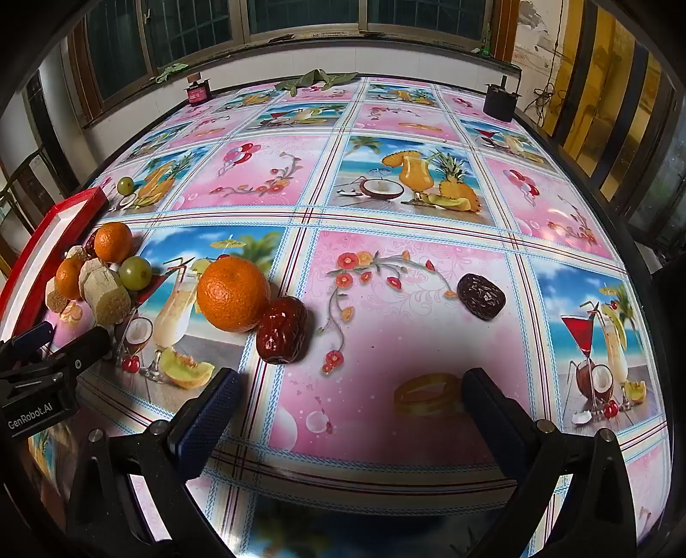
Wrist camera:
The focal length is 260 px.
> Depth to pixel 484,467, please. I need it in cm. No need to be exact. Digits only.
9
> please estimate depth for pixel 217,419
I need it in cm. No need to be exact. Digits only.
8
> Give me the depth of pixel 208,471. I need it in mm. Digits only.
85
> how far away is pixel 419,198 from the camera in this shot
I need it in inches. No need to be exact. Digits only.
7
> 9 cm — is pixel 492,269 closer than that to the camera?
No
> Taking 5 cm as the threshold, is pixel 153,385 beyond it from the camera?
Yes
